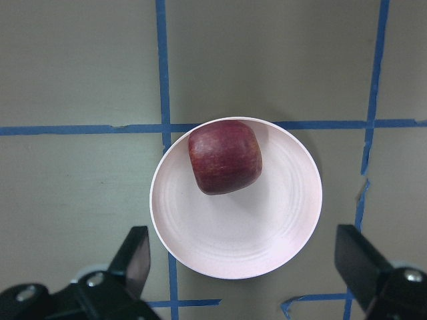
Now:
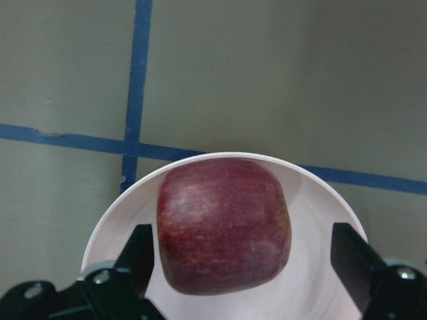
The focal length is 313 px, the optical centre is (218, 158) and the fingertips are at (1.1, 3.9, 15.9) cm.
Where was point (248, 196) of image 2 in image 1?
[233, 134]
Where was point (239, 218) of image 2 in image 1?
[230, 144]
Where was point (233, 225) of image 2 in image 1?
[228, 148]
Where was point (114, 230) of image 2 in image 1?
[163, 176]
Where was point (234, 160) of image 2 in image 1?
[225, 120]
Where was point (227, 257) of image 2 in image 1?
[227, 164]
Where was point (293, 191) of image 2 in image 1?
[264, 136]
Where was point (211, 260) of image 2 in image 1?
[219, 167]
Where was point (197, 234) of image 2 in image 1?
[210, 155]
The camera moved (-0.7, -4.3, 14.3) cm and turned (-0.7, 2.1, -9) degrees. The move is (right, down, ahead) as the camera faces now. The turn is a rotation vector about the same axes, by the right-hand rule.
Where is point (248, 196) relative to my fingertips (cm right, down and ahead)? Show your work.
Match in image 1: (233, 134)
Lens distortion: small
Corrected for the turn = (233, 134) rotated by (0.7, -2.1, 9) degrees = (225, 132)
Parallax in y = 132 - 196 = -64 px
Pixels from centre = 132 - 158 = -26 px
Depth = (focal length × move down - pixels from centre × move ahead) / parallax = (313 × (-4.3) - (-26) × 14.3) / (-64) = (-1345.9 - (-371.8)) / (-64) = -974.1 / (-64) = 15.2 cm
Right of the camera = (x - centre x) × depth / focal length = (248 - 218) × 15.2 / 313 = 1.5 cm
Down from the camera = (y - centre y) × depth / focal length = (196 - 158) × 15.2 / 313 = 1.8 cm
From the fingertips = (right, down, depth) - fingertips = (1.5, 1.8, 15.2) - (1.1, 3.9, 15.9) = (0.4, -2.1, -0.7) cm
Between the fingers? no
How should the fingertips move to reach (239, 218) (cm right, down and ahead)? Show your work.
Match in image 1: (230, 144)
Lens distortion: small
Corrected for the turn = (230, 144) rotated by (0.7, -2.1, 9) degrees = (221, 141)
Parallax in y = 141 - 218 = -77 px
Pixels from centre = 141 - 158 = -17 px
Depth = (focal length × move down - pixels from centre × move ahead) / parallax = (313 × (-4.3) - (-17) × 14.3) / (-77) = (-1345.9 - (-243.1)) / (-77) = -1102.8 / (-77) = 14.3 cm
Right of the camera = (x - centre x) × depth / focal length = (239 - 218) × 14.3 / 313 = 1.0 cm
Down from the camera = (y - centre y) × depth / focal length = (218 - 158) × 14.3 / 313 = 2.7 cm
From the fingertips = (right, down, depth) - fingertips = (1.0, 2.7, 14.3) - (1.1, 3.9, 15.9) = (-0.1, -1.2, -1.6) cm
Between the fingers? maybe
